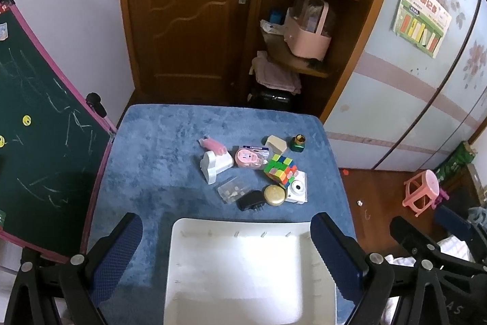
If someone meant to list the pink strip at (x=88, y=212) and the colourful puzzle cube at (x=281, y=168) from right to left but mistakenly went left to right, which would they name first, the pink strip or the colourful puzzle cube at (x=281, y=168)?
the pink strip

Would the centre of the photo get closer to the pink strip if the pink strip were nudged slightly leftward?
no

